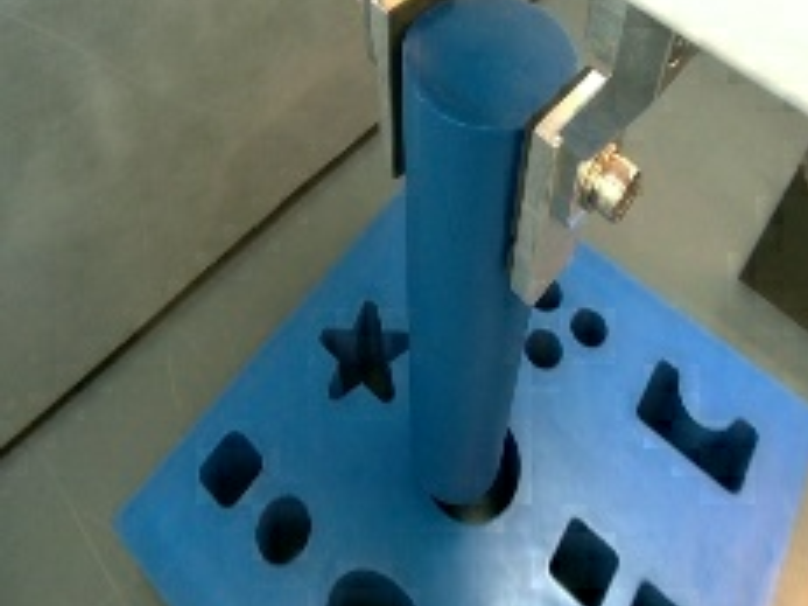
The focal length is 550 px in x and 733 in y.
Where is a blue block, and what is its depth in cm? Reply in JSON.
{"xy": [620, 600], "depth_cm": 21.7}
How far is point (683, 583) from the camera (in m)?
0.220
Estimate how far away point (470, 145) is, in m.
0.115
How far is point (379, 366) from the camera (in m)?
0.296
